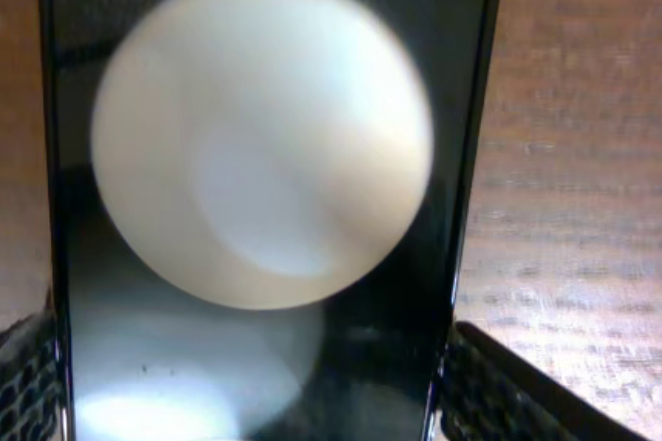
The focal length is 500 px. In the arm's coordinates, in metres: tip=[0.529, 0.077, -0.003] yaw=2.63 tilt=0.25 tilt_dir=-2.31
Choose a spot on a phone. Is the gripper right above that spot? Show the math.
Phone: pixel (187, 370)
Spot straight below the gripper: (254, 345)
Error right in the image ≈ -0.012 m
Error up in the image ≈ -0.001 m
Image right, in the arm's axes = (cos(yaw), sin(yaw)) = (cos(2.63), sin(2.63)) = (-0.872, 0.490)
Image up, in the arm's axes = (-sin(yaw), cos(yaw)) = (-0.490, -0.872)
Move = error right · image right + error up · image up = -0.012 · (-0.872, 0.490) + (-0.001) · (-0.490, -0.872) = (0.011, -0.005) m
Goal = tip + move = (0.529, 0.077) + (0.011, -0.005) = (0.540, 0.072) m
Length of the move = √(0.011² + (-0.005)²) = 0.012 m
Lined up (within 0.02 m)? 0.012 < 0.02, so yes
